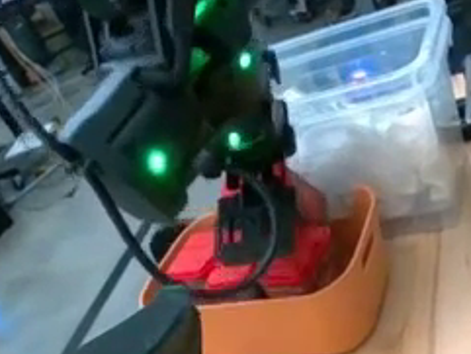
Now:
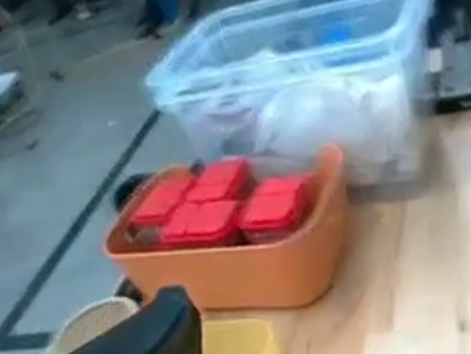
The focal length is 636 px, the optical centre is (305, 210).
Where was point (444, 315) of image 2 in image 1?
out of view
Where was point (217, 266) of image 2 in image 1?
[258, 314]
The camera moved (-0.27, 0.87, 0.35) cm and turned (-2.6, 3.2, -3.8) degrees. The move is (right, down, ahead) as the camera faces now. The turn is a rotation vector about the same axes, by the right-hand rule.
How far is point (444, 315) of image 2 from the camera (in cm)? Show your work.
In image 1: out of view, so can't triangulate
Depth ≈ 48.1 cm
